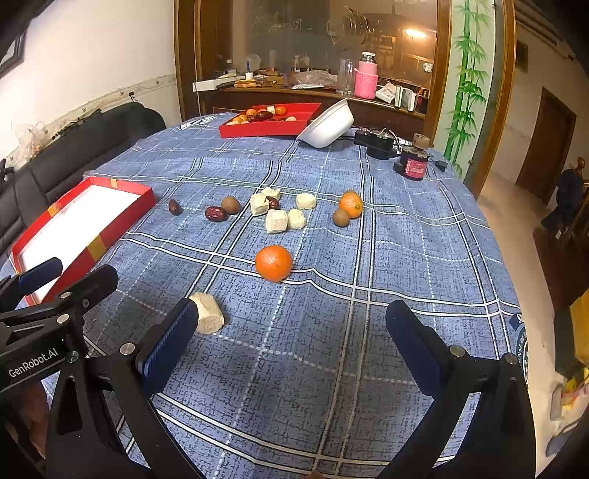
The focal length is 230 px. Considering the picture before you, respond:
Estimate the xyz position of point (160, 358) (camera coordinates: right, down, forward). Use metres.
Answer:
(-0.046, 0.042, 0.063)

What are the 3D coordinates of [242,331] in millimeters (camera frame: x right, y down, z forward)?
(-40, 75, 173)

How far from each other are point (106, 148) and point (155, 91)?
0.603 m

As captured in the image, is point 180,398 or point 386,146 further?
point 386,146

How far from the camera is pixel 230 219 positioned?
11.05 inches

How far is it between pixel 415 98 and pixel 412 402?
801 millimetres

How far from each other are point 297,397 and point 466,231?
29.3 cm

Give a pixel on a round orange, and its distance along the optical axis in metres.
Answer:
(273, 262), 0.195 metres

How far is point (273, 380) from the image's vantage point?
0.142 meters

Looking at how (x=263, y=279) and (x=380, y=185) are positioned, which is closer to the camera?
(x=263, y=279)

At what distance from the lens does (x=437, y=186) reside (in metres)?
0.343

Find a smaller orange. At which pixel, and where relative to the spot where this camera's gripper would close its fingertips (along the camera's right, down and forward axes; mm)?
[350,205], offset (72, -80, 142)

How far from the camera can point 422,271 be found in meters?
0.220

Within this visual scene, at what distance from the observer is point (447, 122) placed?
64.6 cm

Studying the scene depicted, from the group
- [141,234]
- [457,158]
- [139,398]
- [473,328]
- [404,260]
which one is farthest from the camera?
[457,158]

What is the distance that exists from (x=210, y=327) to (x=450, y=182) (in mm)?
458

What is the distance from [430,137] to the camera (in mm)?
623

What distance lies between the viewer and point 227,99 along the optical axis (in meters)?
0.958

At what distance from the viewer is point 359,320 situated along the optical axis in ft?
0.598
